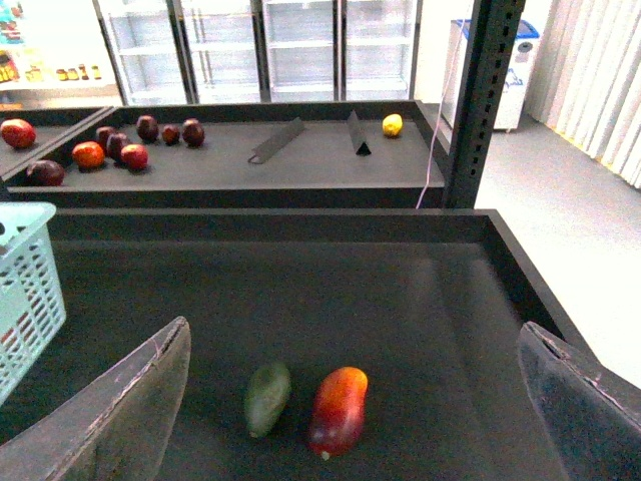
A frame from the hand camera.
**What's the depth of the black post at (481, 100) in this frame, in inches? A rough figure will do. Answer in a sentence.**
The z-distance from the camera to the black post at (481, 100) is 28in.

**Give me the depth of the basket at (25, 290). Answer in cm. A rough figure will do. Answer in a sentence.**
From the lens, the basket at (25, 290) is about 53cm away.

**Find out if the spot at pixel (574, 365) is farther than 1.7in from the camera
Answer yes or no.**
yes

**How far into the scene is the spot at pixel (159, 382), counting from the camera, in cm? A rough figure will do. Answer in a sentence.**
The spot at pixel (159, 382) lies at roughly 8cm from the camera.

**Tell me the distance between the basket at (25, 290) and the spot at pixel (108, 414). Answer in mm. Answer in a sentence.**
The distance separating the basket at (25, 290) and the spot at pixel (108, 414) is roughly 593mm.

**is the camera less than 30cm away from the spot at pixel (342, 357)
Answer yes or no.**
no

